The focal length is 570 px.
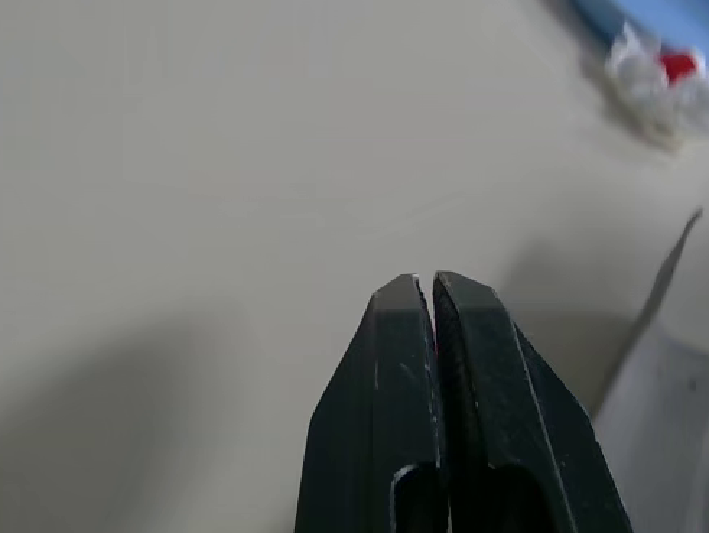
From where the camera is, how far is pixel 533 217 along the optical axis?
21.5 centimetres

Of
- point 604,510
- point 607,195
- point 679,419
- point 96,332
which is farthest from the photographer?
point 607,195

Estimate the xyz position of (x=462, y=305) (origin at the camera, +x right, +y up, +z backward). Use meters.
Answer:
(0.015, -0.005, -0.079)

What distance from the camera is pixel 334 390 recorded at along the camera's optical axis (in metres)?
0.070

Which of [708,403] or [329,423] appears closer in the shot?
[329,423]

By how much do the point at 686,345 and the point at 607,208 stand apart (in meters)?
0.067

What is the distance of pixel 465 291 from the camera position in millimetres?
84

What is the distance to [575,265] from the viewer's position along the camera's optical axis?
205 mm

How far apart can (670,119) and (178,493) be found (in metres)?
0.281

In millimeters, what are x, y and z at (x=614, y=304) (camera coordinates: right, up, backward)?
(92, -13, -198)

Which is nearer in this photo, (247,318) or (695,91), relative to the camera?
(247,318)

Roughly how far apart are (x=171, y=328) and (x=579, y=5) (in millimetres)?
328

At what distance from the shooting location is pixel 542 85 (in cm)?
28.5

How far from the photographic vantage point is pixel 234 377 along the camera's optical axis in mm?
135

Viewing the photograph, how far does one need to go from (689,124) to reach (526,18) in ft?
0.378

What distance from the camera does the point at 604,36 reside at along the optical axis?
1.116 ft

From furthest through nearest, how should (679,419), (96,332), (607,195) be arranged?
(607,195) > (679,419) > (96,332)

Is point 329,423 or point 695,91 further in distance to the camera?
point 695,91

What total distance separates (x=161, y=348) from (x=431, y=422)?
89 millimetres

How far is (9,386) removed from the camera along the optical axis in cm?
11.9

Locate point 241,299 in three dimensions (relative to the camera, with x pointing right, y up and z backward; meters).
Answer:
(-0.029, -0.009, -0.149)

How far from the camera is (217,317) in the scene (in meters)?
0.144

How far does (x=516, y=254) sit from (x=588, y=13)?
0.223 m
